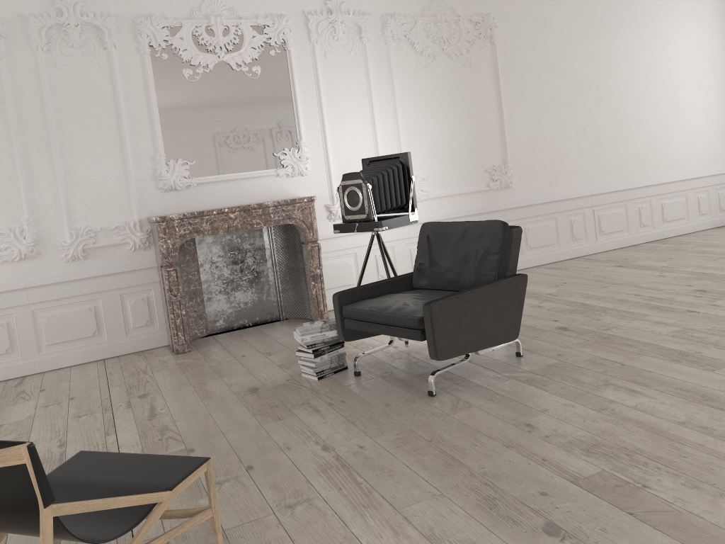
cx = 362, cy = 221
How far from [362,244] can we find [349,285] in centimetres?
46

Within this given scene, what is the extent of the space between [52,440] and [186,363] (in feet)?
4.85

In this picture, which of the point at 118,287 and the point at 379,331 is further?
the point at 118,287

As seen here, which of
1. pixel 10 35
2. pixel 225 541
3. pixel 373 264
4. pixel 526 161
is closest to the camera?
pixel 225 541

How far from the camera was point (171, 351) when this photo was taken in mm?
5722

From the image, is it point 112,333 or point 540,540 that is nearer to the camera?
point 540,540

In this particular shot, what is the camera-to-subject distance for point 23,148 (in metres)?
5.46

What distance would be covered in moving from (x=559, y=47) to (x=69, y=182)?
5.90 metres

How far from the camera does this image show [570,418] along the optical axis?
3.23 metres

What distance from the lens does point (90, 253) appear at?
18.7 ft

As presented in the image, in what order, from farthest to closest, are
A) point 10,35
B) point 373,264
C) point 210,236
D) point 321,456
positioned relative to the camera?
point 373,264 > point 210,236 > point 10,35 > point 321,456

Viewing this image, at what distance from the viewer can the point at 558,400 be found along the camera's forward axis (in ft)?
11.4

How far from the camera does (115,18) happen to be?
5.75 m

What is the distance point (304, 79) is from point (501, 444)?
4.50m

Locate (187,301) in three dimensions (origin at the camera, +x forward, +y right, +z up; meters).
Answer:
(6.02, -1.68, -0.76)

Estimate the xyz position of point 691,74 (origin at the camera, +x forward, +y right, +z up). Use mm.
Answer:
(8876, 4664, 2086)

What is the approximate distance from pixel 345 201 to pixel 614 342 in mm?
2239

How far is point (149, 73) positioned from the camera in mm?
5857

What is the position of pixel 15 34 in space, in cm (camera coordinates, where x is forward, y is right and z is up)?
(542, -300, 162)

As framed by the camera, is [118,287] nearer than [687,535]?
No

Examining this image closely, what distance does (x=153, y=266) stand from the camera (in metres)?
5.88

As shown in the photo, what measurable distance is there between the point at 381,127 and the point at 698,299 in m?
3.51

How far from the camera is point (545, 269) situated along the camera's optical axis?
7493mm
